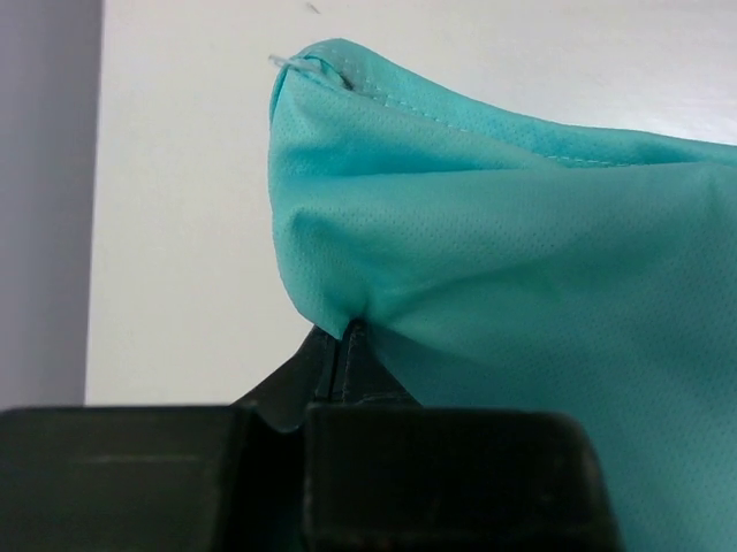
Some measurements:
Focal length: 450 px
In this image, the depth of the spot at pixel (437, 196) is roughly 0.121 meters.
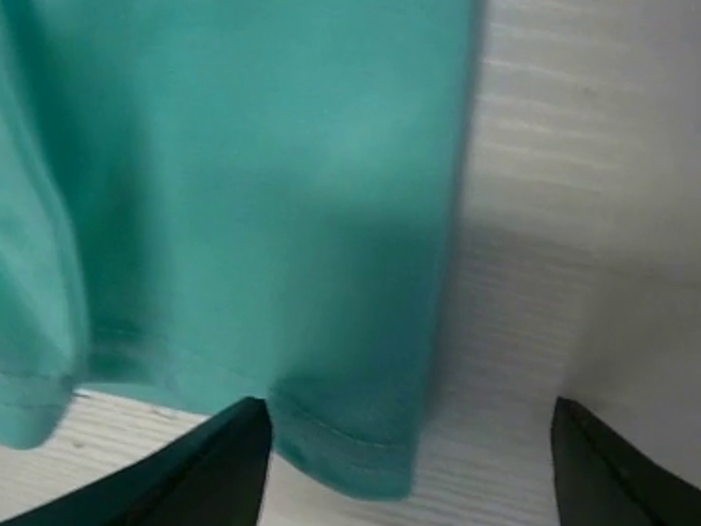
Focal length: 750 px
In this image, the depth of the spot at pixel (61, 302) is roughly 0.136 meters.
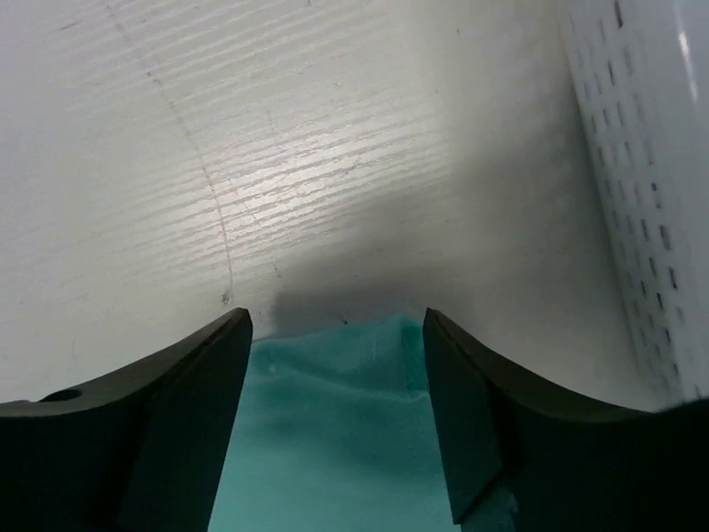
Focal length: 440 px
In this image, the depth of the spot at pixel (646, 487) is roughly 0.043 meters.
